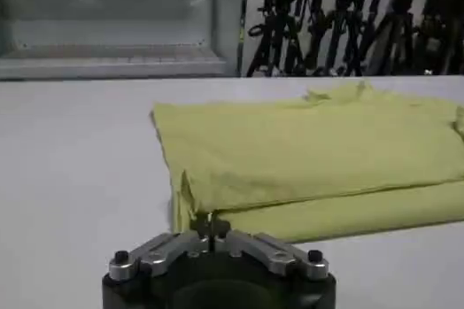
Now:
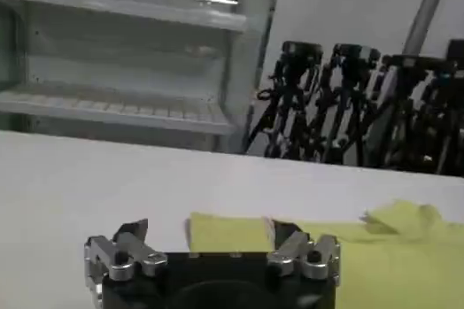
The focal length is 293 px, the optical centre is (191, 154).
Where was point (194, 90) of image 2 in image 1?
[184, 36]
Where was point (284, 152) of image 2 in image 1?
hidden
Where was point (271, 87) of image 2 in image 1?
[262, 22]
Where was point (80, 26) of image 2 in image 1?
out of view
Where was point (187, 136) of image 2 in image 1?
hidden
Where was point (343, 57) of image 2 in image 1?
out of view
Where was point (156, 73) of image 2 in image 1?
[142, 23]
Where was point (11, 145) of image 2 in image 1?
[5, 92]
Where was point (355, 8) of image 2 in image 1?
out of view
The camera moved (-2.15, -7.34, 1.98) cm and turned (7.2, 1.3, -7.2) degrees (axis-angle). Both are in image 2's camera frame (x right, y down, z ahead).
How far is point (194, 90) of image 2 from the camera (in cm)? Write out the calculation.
Same point in image 1: (184, 36)
Lens distortion: small
With the camera's turn undone = (184, 36) rotated by (-7.2, -1.3, 7.2) degrees = (190, 76)
Parallax in y = 76 - 90 = -14 px
Pixels from centre = 76 - 154 = -78 px
Depth = (focal length * move down - pixels from centre * move ahead) / parallax = (293 * (-7.34) - (-78) * 1.98) / (-14) = (-2150.62 - (-154.44)) / (-14) = -1996.18 / (-14) = 142.6 cm
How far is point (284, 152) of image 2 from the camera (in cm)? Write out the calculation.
Same point in image 1: hidden, so can't triangulate
Depth ~ 120.2 cm
